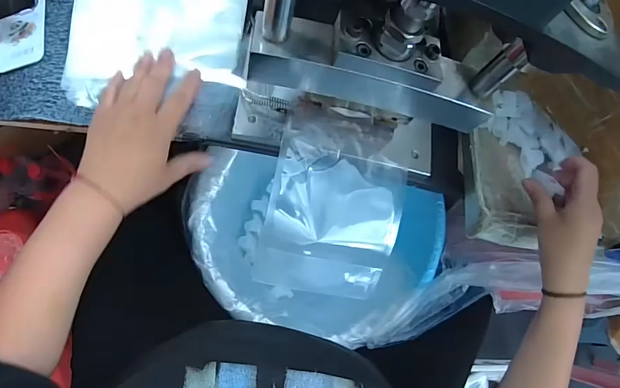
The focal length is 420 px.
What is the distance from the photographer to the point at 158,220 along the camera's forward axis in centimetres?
69.7

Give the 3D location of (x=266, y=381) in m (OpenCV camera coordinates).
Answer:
(-0.036, 0.176, 0.366)

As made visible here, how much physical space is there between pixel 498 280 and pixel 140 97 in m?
0.457

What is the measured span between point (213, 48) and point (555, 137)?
0.419 meters

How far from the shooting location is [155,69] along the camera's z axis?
0.406m

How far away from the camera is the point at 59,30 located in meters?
0.409

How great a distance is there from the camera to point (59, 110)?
38.9 centimetres

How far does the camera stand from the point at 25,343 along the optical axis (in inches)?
11.28

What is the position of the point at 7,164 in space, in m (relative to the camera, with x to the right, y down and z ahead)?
(-0.633, -0.079, 0.719)

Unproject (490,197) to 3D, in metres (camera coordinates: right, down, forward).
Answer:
(0.211, -0.001, 0.452)

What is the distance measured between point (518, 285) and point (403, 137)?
223 millimetres

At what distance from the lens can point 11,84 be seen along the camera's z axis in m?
0.384

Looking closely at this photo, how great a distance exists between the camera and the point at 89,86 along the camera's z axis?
39.9 cm

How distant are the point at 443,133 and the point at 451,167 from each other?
0.042 m

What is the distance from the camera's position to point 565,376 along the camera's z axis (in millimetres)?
345

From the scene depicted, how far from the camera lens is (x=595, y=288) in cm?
43.1
